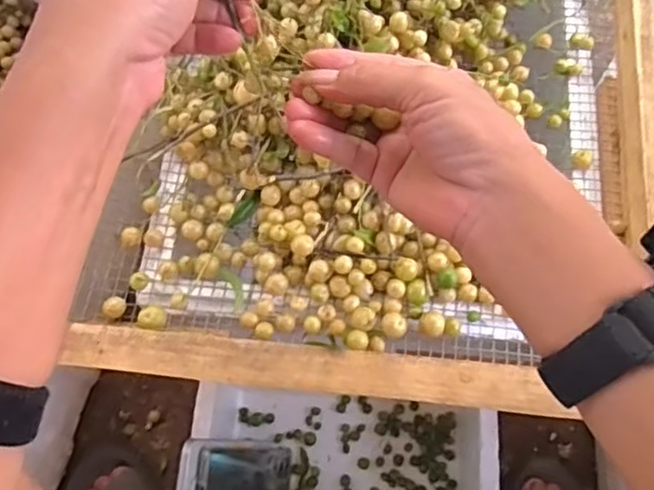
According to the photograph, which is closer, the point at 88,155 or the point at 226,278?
the point at 88,155

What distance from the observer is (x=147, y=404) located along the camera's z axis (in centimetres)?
77.6

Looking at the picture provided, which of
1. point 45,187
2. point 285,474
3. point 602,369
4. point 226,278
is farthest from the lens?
point 285,474

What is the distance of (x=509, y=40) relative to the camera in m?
0.565

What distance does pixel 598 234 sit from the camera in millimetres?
272

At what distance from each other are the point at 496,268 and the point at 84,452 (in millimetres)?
634

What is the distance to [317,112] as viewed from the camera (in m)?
0.333

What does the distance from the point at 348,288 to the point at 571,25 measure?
32.8 centimetres

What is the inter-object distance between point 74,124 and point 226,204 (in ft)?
0.882

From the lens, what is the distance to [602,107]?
21.66 inches

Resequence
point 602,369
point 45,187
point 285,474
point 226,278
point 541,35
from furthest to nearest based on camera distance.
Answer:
1. point 285,474
2. point 541,35
3. point 226,278
4. point 602,369
5. point 45,187

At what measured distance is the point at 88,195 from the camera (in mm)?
255

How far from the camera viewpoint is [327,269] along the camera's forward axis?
0.480m

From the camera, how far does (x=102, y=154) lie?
25.8 centimetres

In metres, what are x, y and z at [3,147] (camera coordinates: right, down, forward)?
(-0.116, -0.036, 0.228)

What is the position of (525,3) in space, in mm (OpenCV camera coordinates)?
(186, -228, 565)

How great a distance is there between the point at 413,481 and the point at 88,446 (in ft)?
1.251

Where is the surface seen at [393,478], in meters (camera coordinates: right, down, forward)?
(0.076, 0.262, 0.727)

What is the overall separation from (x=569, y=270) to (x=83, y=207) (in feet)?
0.673

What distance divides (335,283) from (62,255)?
0.859 ft

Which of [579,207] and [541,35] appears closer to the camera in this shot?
[579,207]

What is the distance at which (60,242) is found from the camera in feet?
0.804

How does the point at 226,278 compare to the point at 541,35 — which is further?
the point at 541,35
